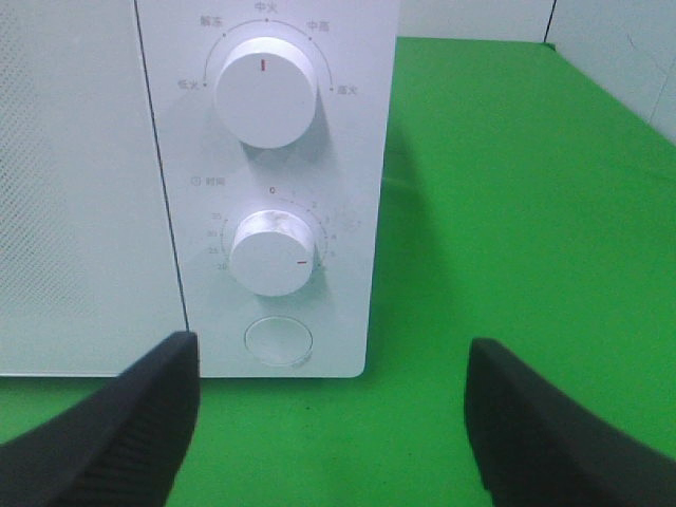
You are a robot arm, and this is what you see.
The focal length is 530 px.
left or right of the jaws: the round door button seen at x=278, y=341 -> Left.
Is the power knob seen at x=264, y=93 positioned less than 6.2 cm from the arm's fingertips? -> No.
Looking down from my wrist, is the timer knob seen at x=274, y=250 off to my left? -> Yes.
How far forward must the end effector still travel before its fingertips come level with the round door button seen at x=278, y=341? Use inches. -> Roughly 5.4 in.
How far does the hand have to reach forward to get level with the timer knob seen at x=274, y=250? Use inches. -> Roughly 4.2 in.
